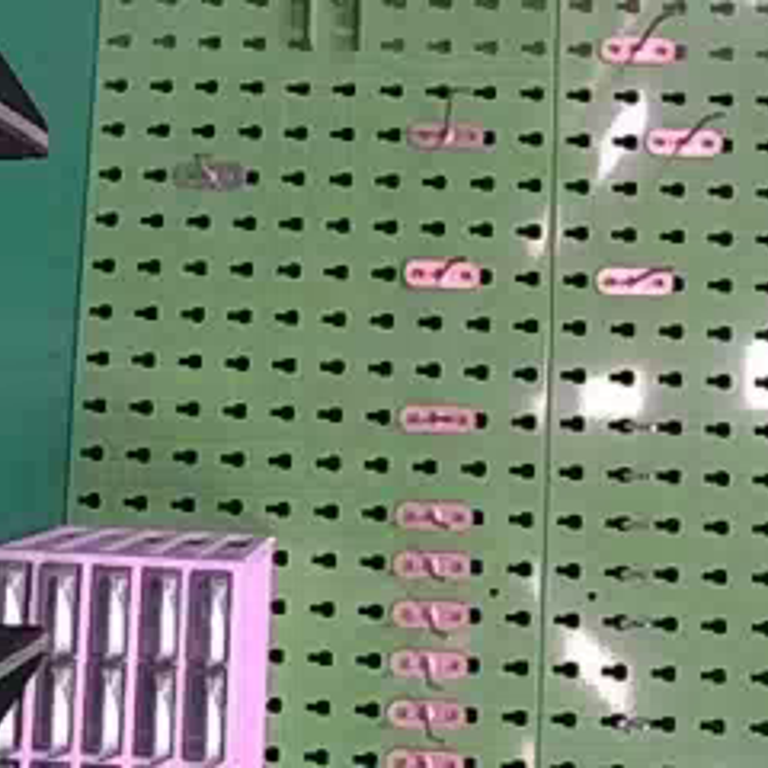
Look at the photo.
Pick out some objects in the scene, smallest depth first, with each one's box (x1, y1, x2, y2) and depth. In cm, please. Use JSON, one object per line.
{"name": "pink pegboard hook", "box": [387, 698, 467, 739], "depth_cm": 69.6}
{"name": "pink pegboard hook", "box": [390, 650, 470, 688], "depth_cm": 69.9}
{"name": "pink pegboard hook", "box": [390, 602, 470, 637], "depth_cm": 70.1}
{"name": "pink pegboard hook", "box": [394, 550, 470, 582], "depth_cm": 70.6}
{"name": "pink pegboard hook", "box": [397, 502, 474, 534], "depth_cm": 70.8}
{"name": "pink pegboard hook", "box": [400, 403, 483, 435], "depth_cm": 71.4}
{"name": "pink pegboard hook", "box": [595, 266, 675, 298], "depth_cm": 71.6}
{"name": "pink pegboard hook", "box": [403, 259, 483, 291], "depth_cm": 72.0}
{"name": "pink pegboard hook", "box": [646, 128, 726, 160], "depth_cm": 72.3}
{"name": "pink pegboard hook", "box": [598, 35, 682, 67], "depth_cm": 72.7}
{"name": "pink pegboard hook", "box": [406, 122, 490, 150], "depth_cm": 73.1}

